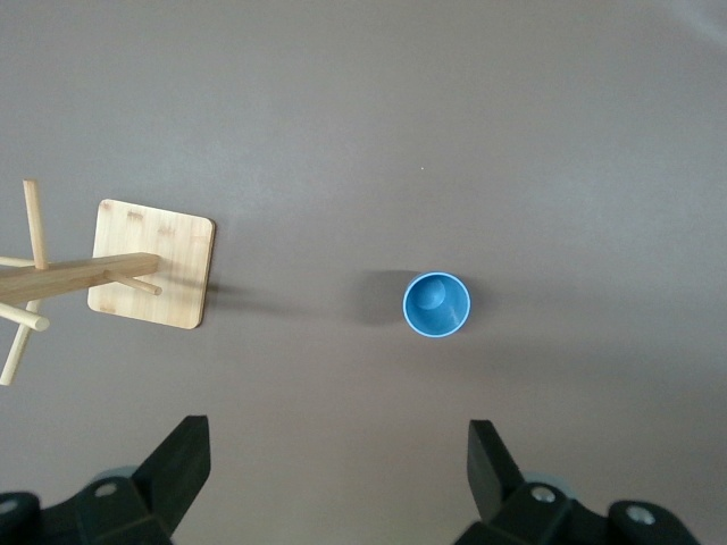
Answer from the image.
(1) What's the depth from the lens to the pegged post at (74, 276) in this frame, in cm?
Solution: 43.1 cm
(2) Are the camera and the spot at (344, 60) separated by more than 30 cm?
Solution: yep
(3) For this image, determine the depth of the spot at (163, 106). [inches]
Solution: 23.7 in
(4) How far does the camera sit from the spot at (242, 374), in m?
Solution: 0.644 m
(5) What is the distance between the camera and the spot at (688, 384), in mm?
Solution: 643 mm
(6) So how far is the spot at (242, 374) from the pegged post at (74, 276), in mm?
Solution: 277 mm
